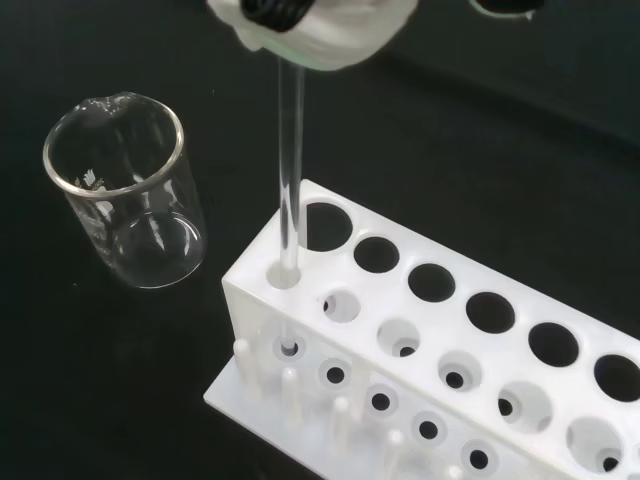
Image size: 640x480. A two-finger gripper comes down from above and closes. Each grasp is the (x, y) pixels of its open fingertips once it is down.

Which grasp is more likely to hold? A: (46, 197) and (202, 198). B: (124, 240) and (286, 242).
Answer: A

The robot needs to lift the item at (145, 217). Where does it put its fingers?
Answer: [[41, 205], [207, 151]]

